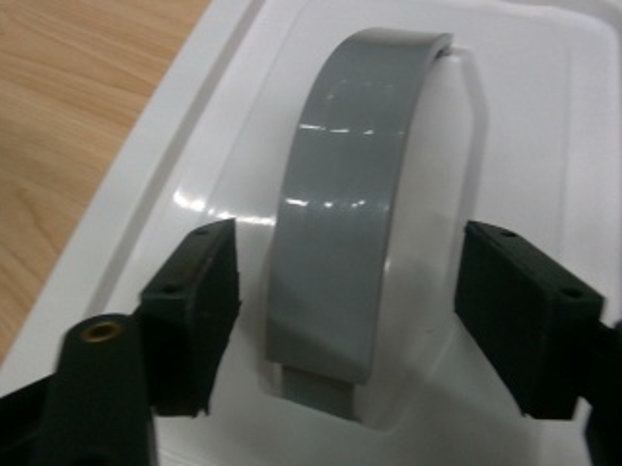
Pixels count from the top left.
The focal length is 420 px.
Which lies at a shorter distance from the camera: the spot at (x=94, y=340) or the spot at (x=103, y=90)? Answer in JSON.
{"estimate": "spot at (x=94, y=340)"}
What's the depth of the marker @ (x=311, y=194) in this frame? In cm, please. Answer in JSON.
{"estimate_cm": null}
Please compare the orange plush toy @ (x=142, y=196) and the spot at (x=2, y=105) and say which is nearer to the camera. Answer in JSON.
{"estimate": null}
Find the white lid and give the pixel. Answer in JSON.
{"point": [576, 117]}
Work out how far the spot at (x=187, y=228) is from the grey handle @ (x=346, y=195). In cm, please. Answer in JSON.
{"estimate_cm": 6.4}
